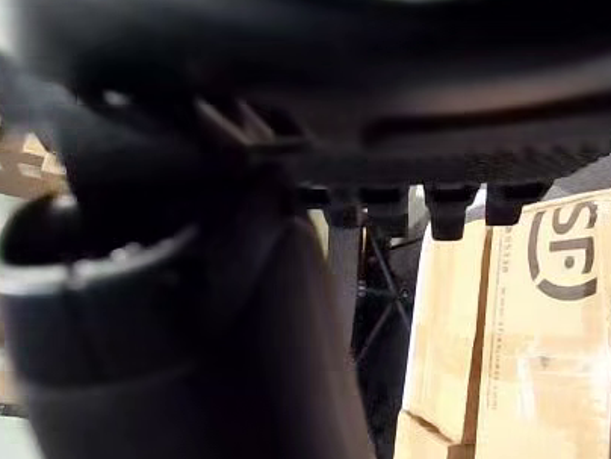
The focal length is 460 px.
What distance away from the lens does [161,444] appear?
0.050 metres

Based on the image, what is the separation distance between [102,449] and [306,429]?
0.075 feet

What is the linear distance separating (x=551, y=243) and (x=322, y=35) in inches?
11.02

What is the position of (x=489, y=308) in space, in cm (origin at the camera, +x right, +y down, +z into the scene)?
(13.9, 5.9, 32.8)

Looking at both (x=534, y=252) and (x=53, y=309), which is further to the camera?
(x=534, y=252)

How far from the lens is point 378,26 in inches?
1.85

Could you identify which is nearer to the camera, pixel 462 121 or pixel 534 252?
pixel 462 121

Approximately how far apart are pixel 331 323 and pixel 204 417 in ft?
0.073

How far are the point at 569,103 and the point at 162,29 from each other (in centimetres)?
4.5

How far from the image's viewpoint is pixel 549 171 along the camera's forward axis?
0.242 feet

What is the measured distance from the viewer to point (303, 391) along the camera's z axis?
5.8 cm

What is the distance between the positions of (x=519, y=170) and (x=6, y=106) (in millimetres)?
69

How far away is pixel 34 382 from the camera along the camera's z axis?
0.049m

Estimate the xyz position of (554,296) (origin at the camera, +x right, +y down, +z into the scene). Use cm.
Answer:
(15.6, 4.1, 26.7)

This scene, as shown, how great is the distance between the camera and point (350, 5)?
46 mm

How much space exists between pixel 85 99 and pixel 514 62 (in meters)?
0.046

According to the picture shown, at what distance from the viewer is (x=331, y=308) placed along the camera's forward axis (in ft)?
0.218

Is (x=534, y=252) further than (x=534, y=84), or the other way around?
(x=534, y=252)

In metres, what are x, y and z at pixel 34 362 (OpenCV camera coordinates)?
(-0.026, 0.013, 0.048)

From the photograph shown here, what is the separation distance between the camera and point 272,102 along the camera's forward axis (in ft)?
0.183

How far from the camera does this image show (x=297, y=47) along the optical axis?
4.9cm
